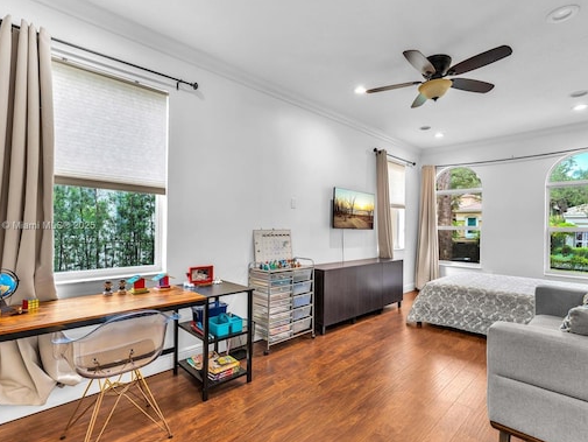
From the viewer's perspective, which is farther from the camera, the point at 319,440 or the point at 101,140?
the point at 101,140

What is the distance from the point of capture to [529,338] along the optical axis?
4.94 feet

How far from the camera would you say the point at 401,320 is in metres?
4.14

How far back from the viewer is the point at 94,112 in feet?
8.30

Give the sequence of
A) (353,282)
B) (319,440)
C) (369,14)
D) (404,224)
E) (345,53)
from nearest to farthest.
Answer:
(319,440) → (369,14) → (345,53) → (353,282) → (404,224)

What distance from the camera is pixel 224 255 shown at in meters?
3.20

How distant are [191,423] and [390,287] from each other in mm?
3231

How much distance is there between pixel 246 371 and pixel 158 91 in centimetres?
239

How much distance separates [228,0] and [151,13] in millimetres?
625

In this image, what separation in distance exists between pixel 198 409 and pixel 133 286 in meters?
1.01

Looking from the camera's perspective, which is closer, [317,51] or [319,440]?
[319,440]

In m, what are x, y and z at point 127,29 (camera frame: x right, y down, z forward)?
(-1.27, -1.47, 2.64)

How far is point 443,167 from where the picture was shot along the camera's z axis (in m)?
5.86

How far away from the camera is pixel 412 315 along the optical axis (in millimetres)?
3860

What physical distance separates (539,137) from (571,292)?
3.31 m

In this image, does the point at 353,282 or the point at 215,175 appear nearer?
the point at 215,175

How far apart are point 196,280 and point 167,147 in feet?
3.78

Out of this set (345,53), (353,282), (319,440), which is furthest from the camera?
(353,282)

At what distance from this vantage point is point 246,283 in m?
3.40

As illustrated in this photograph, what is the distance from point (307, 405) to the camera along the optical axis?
7.29 feet

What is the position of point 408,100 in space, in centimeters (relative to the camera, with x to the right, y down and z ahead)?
(138, -144, 384)

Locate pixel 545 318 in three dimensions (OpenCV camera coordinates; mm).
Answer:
(2065, 803, 2499)

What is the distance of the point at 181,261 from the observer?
291cm
